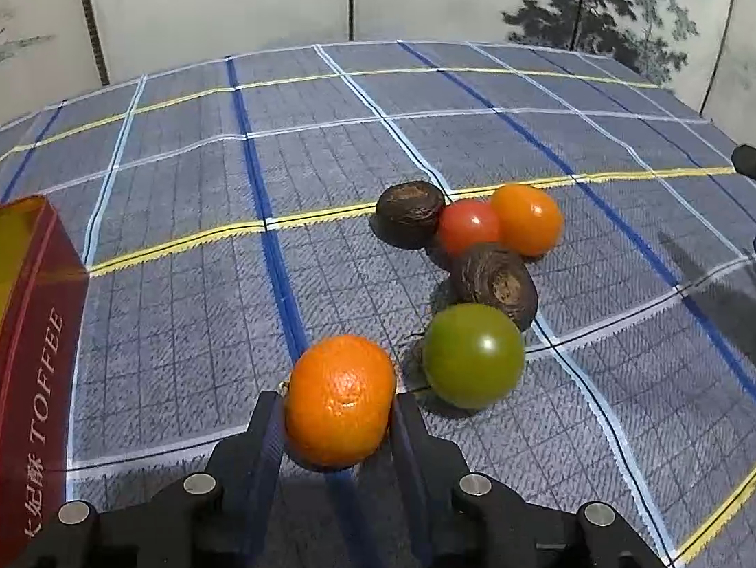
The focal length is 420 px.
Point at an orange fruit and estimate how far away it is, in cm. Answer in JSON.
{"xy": [342, 381], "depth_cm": 10.8}
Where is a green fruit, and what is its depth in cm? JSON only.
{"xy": [472, 344], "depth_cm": 12.0}
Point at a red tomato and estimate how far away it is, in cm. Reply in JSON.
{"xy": [468, 223], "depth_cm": 17.6}
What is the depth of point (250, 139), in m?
0.282
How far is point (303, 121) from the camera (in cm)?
30.0
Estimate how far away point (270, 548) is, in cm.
11.4
